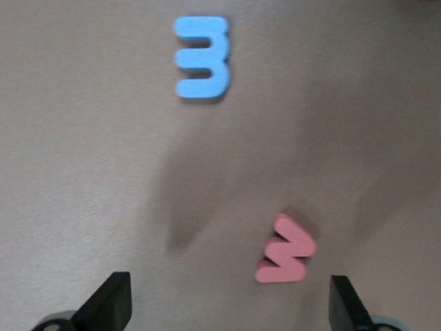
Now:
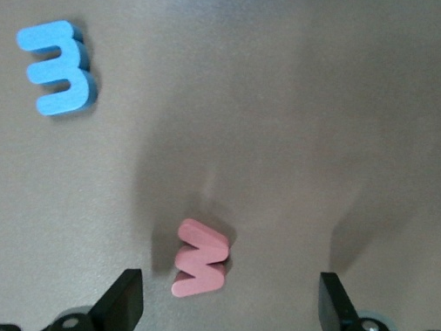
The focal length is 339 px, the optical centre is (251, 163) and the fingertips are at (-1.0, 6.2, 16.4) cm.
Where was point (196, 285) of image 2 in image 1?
[280, 274]
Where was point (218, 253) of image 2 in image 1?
[305, 249]
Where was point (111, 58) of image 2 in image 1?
[248, 58]
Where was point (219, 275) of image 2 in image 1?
[302, 268]
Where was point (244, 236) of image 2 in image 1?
[327, 238]
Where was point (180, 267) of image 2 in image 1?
[268, 255]
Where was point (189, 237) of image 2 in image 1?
[284, 230]
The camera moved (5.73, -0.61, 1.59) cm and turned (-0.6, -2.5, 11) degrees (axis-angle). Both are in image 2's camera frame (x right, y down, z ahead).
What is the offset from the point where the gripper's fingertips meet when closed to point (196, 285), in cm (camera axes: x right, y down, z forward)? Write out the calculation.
In image 1: (280, 274)
Lens distortion: small
With the camera's turn undone = (280, 274) rotated by (0.6, 2.5, -11) degrees = (315, 262)
Disparity in x = 315 - 196 = 119 px
Pixels from centre = 315 - 251 = 64 px
Depth = (focal length * move right - pixels from centre * move ahead) / disparity = (339 * 5.73 - 64 * 1.59) / 119 = (1942.47 - 101.76) / 119 = 1840.71 / 119 = 15.5 cm
Right of the camera = (x - centre x) * depth / focal length = (196 - 251) * 15.5 / 339 = -2.5 cm
Down from the camera = (y - centre y) * depth / focal length = (285 - 163) * 15.5 / 339 = 5.6 cm
Offset = (right, down, depth) - fingertips = (-2.5, 5.6, 15.5) - (-1.0, 6.2, 16.4) = (-1.5, -0.6, -0.9) cm
Between the fingers? yes
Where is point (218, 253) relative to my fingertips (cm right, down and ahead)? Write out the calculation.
In image 1: (305, 249)
Lens distortion: small
With the camera's turn undone = (305, 249) rotated by (0.6, 2.5, -11) degrees = (335, 233)
Disparity in x = 335 - 218 = 117 px
Pixels from centre = 335 - 251 = 84 px
Depth = (focal length * move right - pixels from centre * move ahead) / disparity = (339 * 5.73 - 84 * 1.59) / 117 = (1942.47 - 133.56) / 117 = 1808.91 / 117 = 15.5 cm
Right of the camera = (x - centre x) * depth / focal length = (218 - 251) * 15.5 / 339 = -1.5 cm
Down from the camera = (y - centre y) * depth / focal length = (253 - 163) * 15.5 / 339 = 4.1 cm
Offset = (right, down, depth) - fingertips = (-1.5, 4.1, 15.5) - (-1.0, 6.2, 16.4) = (-0.5, -2.1, -0.9) cm
Between the fingers? no
